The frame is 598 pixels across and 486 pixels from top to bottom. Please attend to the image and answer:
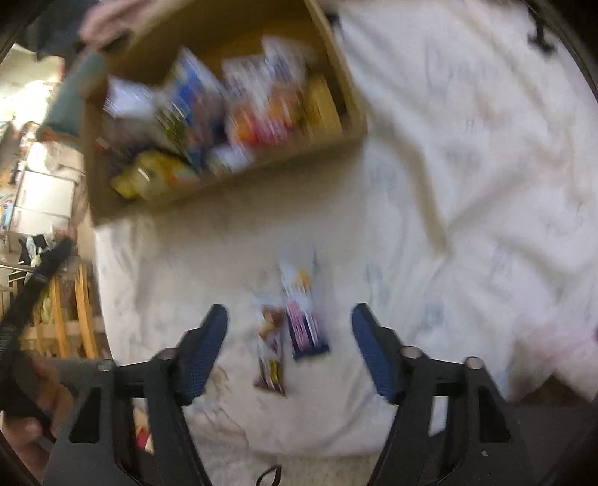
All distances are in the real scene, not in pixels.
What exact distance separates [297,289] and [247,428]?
0.163m

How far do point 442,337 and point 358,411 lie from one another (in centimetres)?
8.9

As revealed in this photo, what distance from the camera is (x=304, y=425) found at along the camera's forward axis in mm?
161

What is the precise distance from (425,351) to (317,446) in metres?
0.131

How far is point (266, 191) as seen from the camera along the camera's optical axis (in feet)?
0.688

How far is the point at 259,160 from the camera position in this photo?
5.56 inches

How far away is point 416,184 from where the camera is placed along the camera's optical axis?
15.5cm

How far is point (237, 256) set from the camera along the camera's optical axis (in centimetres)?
21.2

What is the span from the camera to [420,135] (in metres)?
0.152

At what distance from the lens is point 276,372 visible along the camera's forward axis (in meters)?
0.171

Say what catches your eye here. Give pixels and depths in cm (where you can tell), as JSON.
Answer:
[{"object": "cardboard box", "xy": [274, 159]}, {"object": "bed sheet", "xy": [467, 187], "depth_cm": 12.6}]

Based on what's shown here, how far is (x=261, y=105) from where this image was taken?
15.3 centimetres

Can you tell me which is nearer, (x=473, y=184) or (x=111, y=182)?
(x=473, y=184)

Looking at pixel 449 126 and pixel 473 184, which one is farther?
pixel 449 126

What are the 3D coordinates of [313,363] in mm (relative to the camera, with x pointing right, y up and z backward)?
(19, -92, -168)

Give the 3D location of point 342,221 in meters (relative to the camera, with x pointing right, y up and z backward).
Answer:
(0.042, 0.021, -0.180)

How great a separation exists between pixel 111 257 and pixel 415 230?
16.62 inches

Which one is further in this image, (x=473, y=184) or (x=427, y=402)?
(x=473, y=184)
